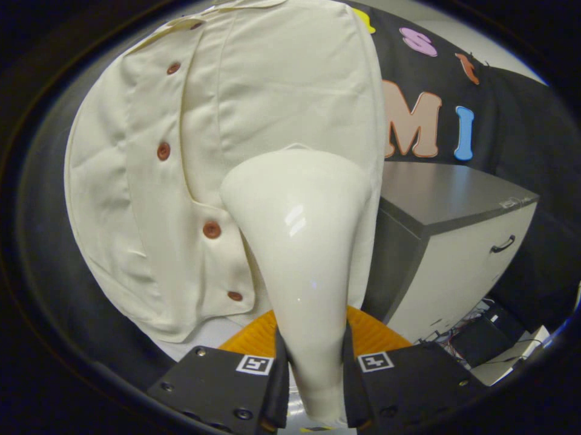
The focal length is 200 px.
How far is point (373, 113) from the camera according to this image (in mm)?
141

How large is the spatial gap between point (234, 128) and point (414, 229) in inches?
7.23

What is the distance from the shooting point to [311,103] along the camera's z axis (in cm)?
13.1

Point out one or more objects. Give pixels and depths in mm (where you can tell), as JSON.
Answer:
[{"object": "cream shirt", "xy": [166, 168], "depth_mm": 137}, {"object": "glossy white garment steamer", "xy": [300, 242]}, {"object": "cabinet", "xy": [457, 242], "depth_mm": 166}]

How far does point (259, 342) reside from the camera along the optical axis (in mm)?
87

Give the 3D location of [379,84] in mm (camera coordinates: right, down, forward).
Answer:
(81, -156, 140)

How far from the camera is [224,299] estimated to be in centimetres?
17.3

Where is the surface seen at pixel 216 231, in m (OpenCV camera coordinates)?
(-0.060, 0.012, 0.153)

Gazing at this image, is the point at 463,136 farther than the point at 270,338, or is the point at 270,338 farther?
the point at 463,136

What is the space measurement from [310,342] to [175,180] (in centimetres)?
16.1

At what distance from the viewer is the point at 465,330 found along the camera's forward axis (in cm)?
67.7

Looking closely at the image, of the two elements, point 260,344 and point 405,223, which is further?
point 405,223

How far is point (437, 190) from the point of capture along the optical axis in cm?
22.8

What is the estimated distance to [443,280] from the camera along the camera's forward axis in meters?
0.202

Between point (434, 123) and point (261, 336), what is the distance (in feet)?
2.735

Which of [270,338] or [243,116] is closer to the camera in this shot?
[270,338]

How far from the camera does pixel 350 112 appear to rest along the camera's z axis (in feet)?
0.445

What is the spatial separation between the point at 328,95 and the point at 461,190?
0.273m
